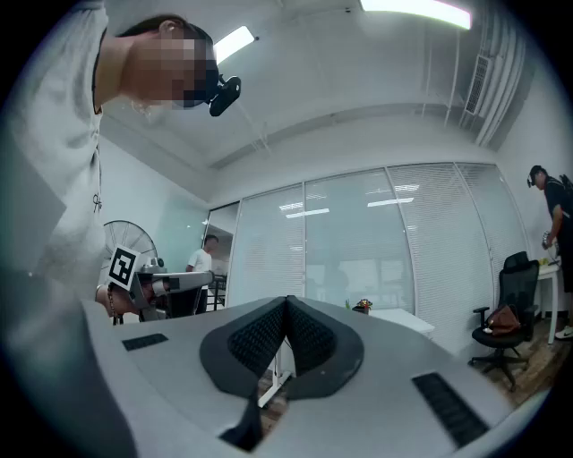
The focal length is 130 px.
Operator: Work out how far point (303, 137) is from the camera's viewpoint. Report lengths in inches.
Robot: 84.2
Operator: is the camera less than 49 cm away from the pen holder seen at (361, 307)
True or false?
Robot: False
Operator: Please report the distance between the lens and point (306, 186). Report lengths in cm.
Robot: 176.6
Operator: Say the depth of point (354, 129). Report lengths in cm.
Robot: 176.5
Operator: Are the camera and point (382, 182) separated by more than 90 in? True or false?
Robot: False
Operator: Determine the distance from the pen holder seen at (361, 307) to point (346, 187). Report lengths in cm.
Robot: 130.4
